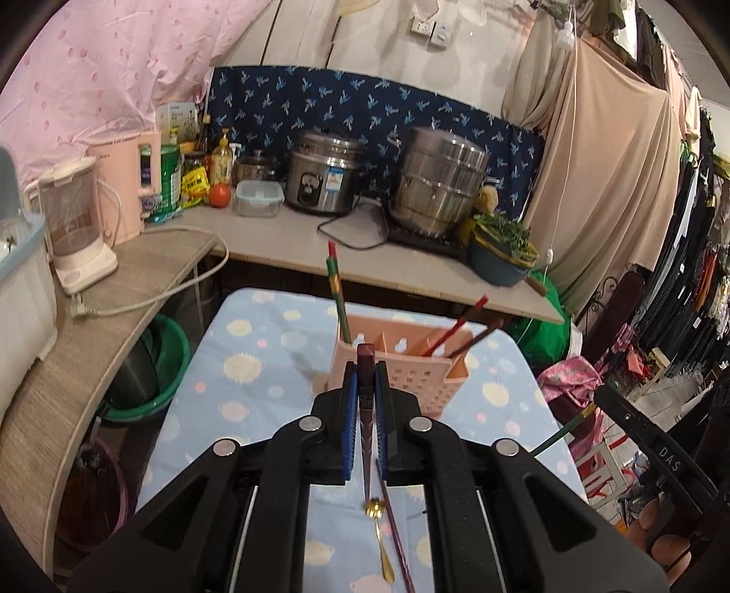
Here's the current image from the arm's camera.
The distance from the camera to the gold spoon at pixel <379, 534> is twenty-four centimetres.
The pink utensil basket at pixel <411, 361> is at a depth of thirty centimetres.
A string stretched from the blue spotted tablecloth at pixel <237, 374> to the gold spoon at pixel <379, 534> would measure thirty centimetres.
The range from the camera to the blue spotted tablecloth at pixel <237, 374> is thirty-nine centimetres.
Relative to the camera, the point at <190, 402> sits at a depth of thirty-two centimetres.
